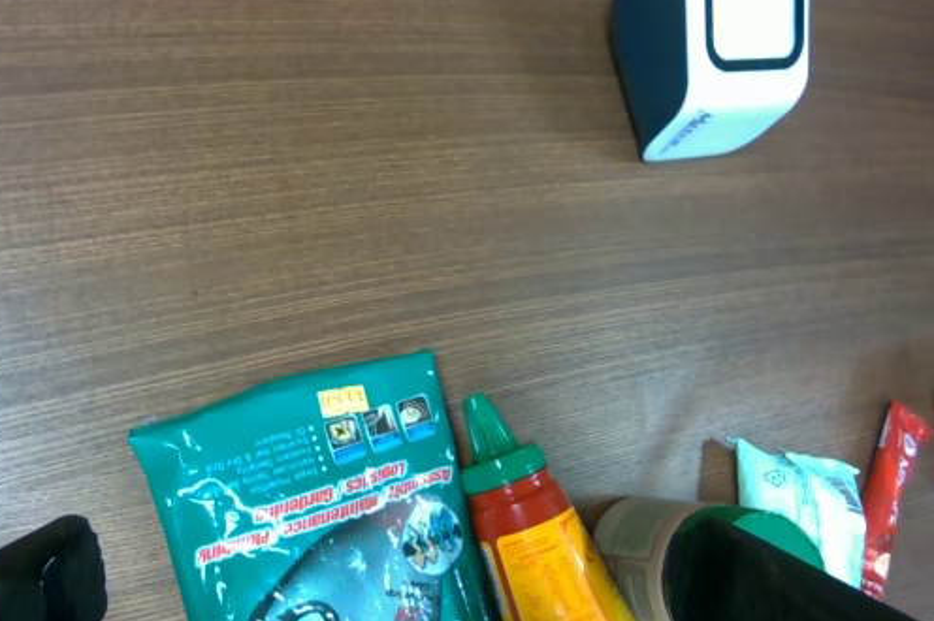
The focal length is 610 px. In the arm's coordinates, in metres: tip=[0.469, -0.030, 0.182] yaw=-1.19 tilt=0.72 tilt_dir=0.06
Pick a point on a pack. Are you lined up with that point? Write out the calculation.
Pack: pixel (304, 475)
Spot straight below the gripper: (282, 496)
Gap right in the image ~ 0.009 m
Gap up in the image ~ 0.009 m
Image right, in the arm's axes = (cos(yaw), sin(yaw)) = (cos(-1.19), sin(-1.19)) = (0.372, -0.928)
Image up, in the arm's axes = (-sin(yaw), cos(yaw)) = (0.928, 0.372)
Move = gap right * image right + gap up * image up = 0.009 * (0.372, -0.928) + 0.009 * (0.928, 0.372) = (0.012, -0.005) m
New position = tip + move = (0.469, -0.030) + (0.012, -0.005) = (0.481, -0.035) m
Distance to move = sqrt(0.012**2 + (-0.005)**2) = 0.013 m
Lined up (within 0.02 m)? 0.013 < 0.02, so yes
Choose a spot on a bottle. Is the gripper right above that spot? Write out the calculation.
Bottle: pixel (567, 616)
Spot straight below the gripper: (282, 496)
Gap right in the image ~ 0.118 m
Gap up in the image ~ -0.048 m
Image right, in the arm's axes = (cos(yaw), sin(yaw)) = (cos(-1.19), sin(-1.19)) = (0.372, -0.928)
Image up, in the arm's axes = (-sin(yaw), cos(yaw)) = (0.928, 0.372)
Move = gap right * image right + gap up * image up = 0.118 * (0.372, -0.928) + (-0.048) * (0.928, 0.372) = (-0.001, -0.127) m
New position = tip + move = (0.469, -0.030) + (-0.001, -0.127) = (0.468, -0.157) m
Distance to move = sqrt((-0.001)**2 + (-0.127)**2) = 0.127 m
Lined up (within 0.02 m)? 0.127 >= 0.02, so no
